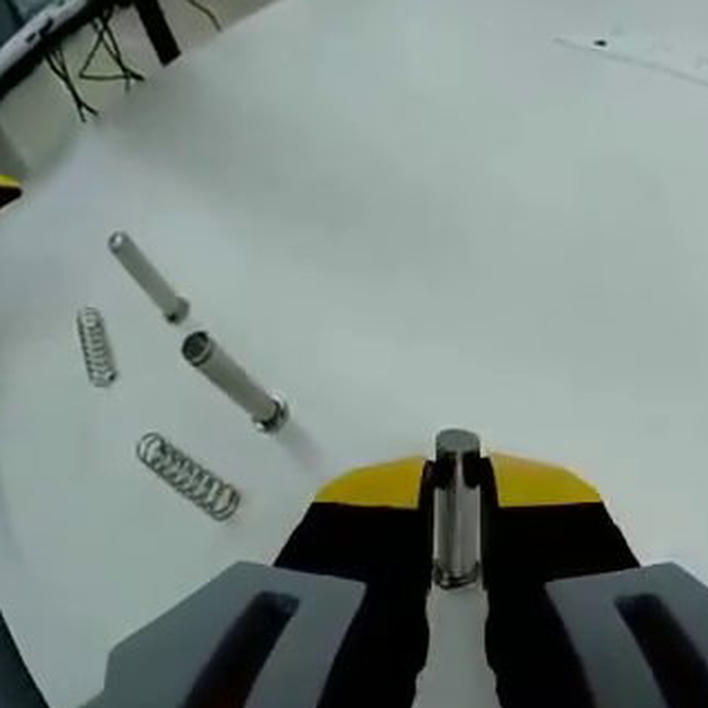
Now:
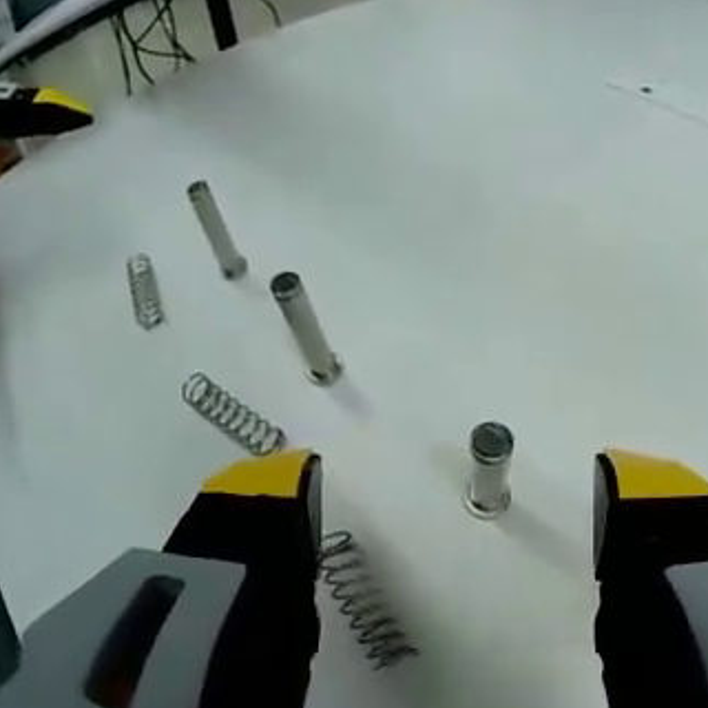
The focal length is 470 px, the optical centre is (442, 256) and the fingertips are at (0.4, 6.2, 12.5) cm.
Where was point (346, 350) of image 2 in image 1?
[289, 388]
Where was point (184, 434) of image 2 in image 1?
[147, 496]
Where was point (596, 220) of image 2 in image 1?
[556, 199]
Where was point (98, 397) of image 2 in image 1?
[66, 465]
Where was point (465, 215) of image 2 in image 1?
[413, 213]
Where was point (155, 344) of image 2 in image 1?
[110, 402]
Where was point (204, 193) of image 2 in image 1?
[126, 243]
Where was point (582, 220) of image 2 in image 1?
[542, 201]
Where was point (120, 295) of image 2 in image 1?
[74, 353]
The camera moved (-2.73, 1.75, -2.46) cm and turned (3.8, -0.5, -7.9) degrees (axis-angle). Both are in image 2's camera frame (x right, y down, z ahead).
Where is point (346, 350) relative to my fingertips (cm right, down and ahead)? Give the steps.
In image 1: (289, 388)
Lens distortion: too large to triangulate
Estimated depth ≈ 20.5 cm
Right of the camera ≈ -4.3 cm
Down from the camera ≈ 4.2 cm
Offset = (right, down, depth) - fingertips = (-4.3, 4.2, 20.5) - (0.4, 6.2, 12.5) = (-4.7, -2.0, 8.0) cm
Would closing now pinch that exact spot? no
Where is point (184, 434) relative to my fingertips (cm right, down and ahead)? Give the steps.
In image 1: (147, 496)
Lens distortion: too large to triangulate
Estimated depth ≈ 17.3 cm
Right of the camera ≈ -11.3 cm
Down from the camera ≈ 7.8 cm
Offset = (right, down, depth) - fingertips = (-11.3, 7.8, 17.3) - (0.4, 6.2, 12.5) = (-11.7, 1.6, 4.8) cm
Would closing now pinch that exact spot? no
